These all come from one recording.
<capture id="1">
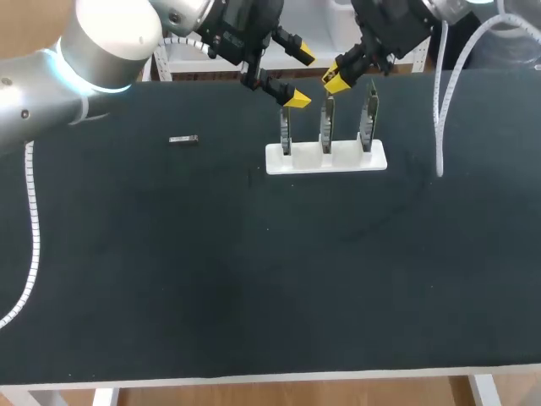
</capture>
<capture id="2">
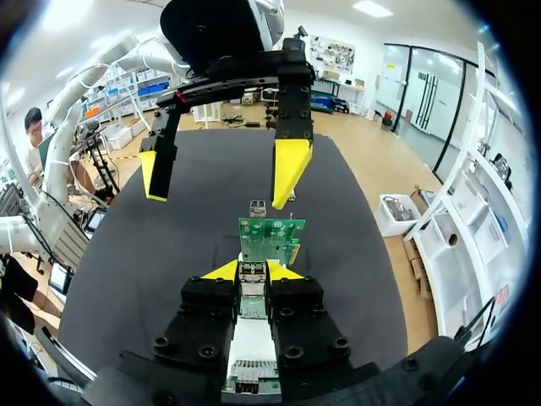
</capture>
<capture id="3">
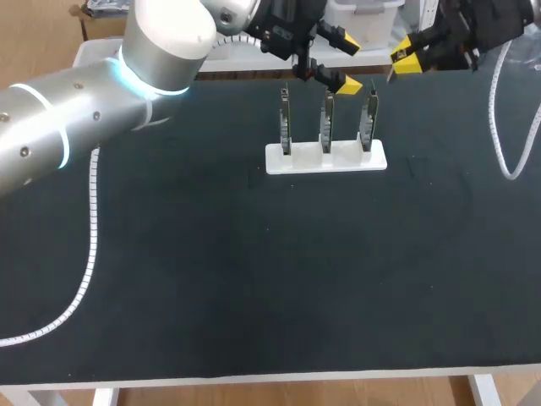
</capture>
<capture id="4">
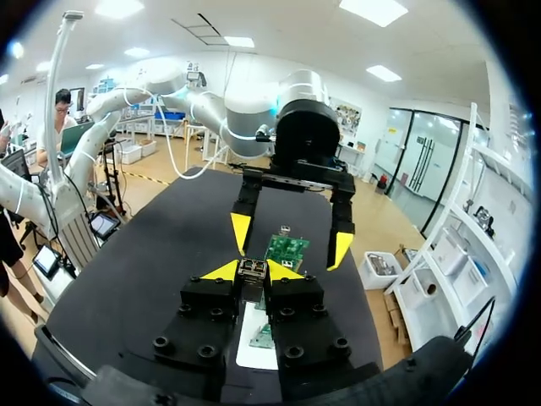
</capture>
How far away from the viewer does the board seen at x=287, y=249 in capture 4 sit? About 0.295 m.
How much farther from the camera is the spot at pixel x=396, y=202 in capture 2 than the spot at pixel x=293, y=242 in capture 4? 0.907 m.
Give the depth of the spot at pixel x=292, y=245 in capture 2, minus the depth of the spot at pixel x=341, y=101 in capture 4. -3.316 m.
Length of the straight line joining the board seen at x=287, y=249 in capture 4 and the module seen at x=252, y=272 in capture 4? About 0.209 m.
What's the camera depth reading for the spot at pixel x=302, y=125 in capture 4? About 0.159 m.
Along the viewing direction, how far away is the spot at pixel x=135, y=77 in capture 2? About 2.972 m.
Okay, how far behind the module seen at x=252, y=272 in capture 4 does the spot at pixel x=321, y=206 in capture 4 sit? About 0.639 m.
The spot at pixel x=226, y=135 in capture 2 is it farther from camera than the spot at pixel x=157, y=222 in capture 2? Yep.
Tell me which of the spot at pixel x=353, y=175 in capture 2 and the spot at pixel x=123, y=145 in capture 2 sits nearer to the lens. The spot at pixel x=353, y=175 in capture 2.
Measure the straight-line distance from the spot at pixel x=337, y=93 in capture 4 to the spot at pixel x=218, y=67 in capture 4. About 2.976 m.
